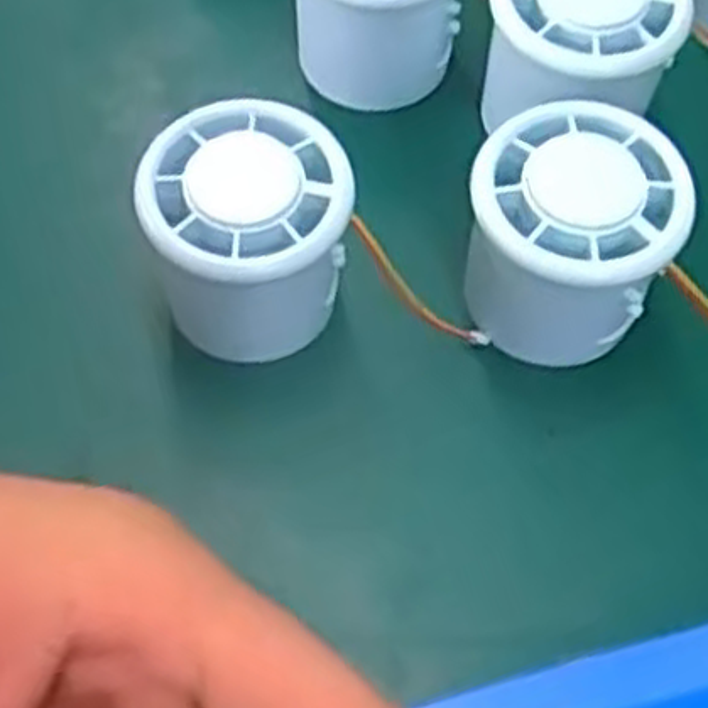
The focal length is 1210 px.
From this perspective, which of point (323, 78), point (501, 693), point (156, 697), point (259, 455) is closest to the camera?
point (156, 697)

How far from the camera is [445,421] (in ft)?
1.170

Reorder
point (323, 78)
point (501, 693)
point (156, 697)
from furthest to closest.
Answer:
point (323, 78)
point (501, 693)
point (156, 697)

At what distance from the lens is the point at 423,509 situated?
0.344 meters

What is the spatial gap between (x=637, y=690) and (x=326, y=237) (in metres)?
0.133

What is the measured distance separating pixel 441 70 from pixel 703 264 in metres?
0.109

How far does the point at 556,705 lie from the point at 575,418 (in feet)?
0.320

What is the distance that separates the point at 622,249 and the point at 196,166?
11.4 cm

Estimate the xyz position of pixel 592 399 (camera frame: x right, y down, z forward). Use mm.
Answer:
(69, 13, 358)

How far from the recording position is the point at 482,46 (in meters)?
0.381

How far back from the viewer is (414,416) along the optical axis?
1.173 feet

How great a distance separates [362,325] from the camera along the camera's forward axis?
36.6cm

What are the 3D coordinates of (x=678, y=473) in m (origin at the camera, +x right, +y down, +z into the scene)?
(0.090, 0.033, 0.345)

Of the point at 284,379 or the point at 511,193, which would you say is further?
the point at 284,379

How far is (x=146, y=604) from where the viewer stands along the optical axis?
16.4cm

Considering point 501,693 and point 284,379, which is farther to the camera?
point 284,379

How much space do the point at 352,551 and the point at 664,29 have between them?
173mm

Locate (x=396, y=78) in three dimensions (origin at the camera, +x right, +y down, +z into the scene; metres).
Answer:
(0.014, -0.092, 0.406)

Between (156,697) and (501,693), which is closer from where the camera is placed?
(156,697)

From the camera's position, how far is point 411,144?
39.9 centimetres

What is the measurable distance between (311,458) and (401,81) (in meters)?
0.136

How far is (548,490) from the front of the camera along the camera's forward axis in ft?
1.137

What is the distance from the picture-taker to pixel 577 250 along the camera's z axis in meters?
0.315
